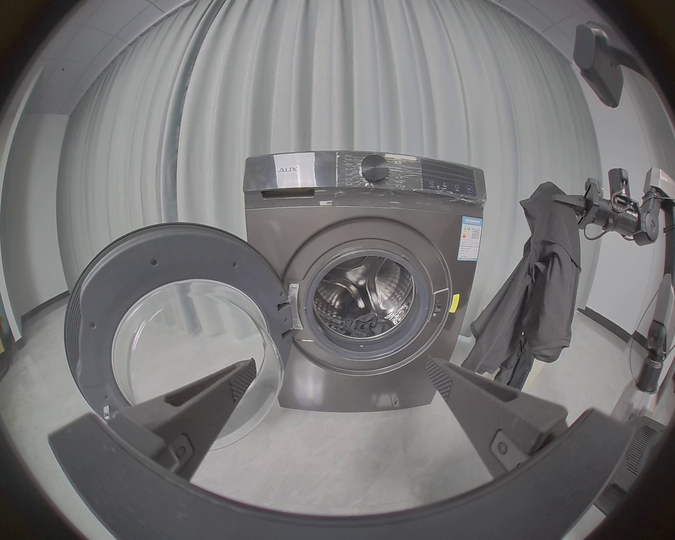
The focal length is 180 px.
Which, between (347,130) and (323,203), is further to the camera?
(347,130)

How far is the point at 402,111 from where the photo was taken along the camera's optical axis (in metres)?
0.70

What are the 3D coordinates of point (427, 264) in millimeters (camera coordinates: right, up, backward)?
(226, 11, -429)

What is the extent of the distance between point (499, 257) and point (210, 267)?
1.29 metres

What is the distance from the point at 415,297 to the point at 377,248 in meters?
0.19

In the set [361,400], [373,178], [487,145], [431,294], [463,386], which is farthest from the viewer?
[487,145]

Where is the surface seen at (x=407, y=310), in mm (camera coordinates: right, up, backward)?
(218, -127, -534)

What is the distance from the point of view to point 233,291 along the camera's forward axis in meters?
0.30

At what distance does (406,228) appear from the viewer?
1.317ft

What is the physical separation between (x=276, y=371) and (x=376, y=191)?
415 millimetres

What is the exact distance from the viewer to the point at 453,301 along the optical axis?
0.45m

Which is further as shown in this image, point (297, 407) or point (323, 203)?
point (297, 407)

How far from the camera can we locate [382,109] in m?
0.66

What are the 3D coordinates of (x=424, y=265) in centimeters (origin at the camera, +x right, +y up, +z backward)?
(21.8, 1.0, -43.1)

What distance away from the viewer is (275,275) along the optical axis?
14.66 inches

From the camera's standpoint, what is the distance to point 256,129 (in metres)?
0.69

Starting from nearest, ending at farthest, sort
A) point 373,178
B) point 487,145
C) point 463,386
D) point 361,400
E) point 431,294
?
point 463,386
point 373,178
point 431,294
point 361,400
point 487,145

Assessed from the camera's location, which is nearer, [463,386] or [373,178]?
[463,386]

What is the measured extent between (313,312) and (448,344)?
16.77 inches

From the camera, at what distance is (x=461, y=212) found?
1.243ft

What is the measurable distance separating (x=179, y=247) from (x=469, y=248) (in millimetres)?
601

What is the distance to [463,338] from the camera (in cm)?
98.1

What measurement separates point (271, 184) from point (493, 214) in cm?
105.6
